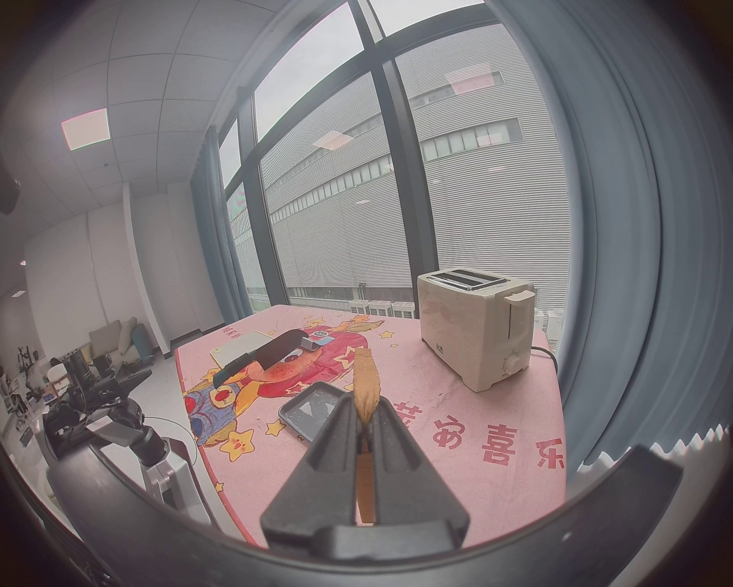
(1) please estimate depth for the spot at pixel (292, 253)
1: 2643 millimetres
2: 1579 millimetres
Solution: 2: 1579 millimetres
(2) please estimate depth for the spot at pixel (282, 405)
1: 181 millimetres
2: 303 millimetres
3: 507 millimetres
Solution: 2: 303 millimetres
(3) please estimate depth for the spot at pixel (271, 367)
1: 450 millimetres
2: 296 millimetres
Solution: 1: 450 millimetres
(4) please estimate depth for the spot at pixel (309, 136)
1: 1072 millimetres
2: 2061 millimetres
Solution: 1: 1072 millimetres
